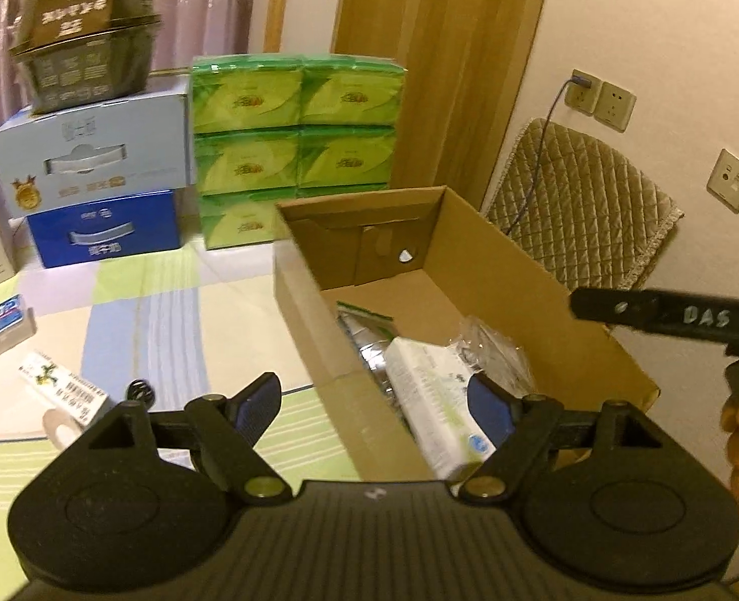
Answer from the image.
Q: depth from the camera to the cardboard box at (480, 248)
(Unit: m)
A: That's 0.415 m.
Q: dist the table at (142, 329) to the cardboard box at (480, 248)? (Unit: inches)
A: They're about 15.7 in apart.
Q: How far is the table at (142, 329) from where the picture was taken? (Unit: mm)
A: 371 mm.
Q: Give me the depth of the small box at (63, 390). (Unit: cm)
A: 26.4 cm, roughly.
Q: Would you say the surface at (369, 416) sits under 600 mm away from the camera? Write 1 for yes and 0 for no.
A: 1
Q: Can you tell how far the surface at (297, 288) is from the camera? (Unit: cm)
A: 32.9 cm from the camera.
